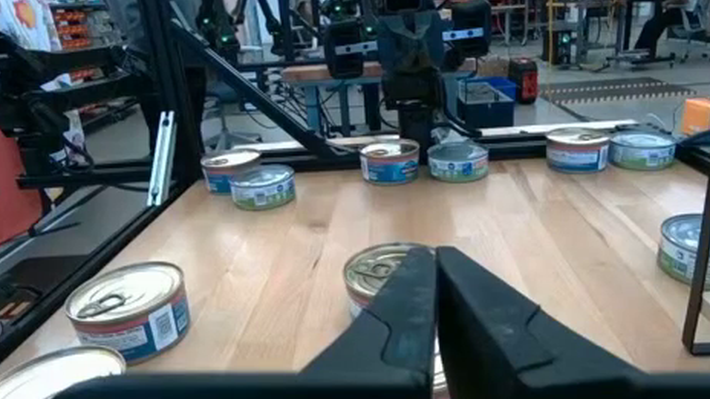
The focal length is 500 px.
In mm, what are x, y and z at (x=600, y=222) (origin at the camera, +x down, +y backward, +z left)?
(24, -521, -262)

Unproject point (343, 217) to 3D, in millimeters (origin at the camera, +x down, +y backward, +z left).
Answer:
(22, -604, 13)

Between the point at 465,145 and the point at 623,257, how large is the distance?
0.304 meters

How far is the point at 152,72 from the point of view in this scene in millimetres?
749

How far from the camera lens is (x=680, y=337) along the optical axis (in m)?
0.351

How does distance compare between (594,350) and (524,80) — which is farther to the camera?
(524,80)

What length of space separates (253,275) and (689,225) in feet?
1.328

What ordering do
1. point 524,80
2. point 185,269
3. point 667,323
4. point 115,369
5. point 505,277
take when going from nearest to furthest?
point 115,369, point 667,323, point 505,277, point 185,269, point 524,80

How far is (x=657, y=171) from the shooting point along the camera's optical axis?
63.4 centimetres

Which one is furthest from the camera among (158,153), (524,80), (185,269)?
(524,80)

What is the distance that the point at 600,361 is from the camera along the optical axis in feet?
0.197

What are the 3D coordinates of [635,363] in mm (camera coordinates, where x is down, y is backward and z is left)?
(113, -336, -194)

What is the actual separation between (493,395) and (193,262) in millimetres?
506

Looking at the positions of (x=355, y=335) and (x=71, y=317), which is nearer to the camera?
(x=355, y=335)

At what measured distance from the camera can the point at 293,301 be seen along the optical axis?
0.445 meters

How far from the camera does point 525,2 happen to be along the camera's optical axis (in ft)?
12.556

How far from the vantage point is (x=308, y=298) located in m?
0.445

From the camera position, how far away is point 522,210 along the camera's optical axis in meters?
0.570

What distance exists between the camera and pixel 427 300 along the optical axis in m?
0.080

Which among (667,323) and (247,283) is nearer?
(667,323)

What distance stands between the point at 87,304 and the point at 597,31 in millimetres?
4456

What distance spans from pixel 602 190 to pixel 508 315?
0.594 meters

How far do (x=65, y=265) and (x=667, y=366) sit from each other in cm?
57.3
